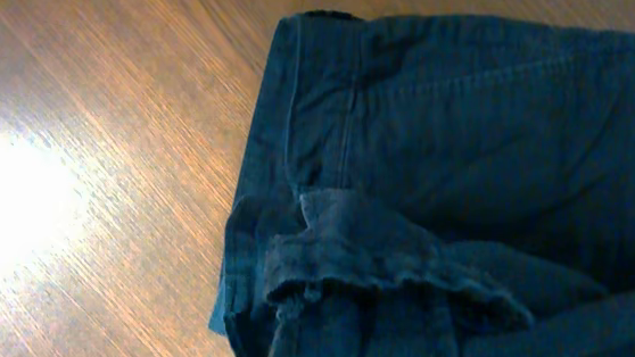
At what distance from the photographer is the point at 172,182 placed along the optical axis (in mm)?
257

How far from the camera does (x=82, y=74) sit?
26.5cm

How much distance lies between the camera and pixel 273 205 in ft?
0.808

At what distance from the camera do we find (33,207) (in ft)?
0.840

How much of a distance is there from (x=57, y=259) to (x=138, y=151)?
0.302ft

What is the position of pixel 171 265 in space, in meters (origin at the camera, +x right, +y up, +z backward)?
(-0.100, -0.060, -0.252)

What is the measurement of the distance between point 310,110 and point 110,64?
14.6 centimetres

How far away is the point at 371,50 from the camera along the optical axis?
0.262 meters

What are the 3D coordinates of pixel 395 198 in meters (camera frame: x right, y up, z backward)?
(0.053, -0.014, -0.251)

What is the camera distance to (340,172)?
0.829ft

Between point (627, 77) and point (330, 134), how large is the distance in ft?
0.704

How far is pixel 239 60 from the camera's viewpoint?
0.870ft

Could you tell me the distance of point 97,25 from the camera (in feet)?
0.880

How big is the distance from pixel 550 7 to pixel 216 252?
297 mm

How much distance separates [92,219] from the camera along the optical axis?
0.255 metres

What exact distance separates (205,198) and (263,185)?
41 millimetres

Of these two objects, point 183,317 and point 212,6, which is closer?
point 183,317

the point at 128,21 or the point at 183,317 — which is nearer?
the point at 183,317

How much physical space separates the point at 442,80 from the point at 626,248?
0.565 feet

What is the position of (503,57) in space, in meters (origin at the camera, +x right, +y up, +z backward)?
(0.133, 0.086, -0.262)
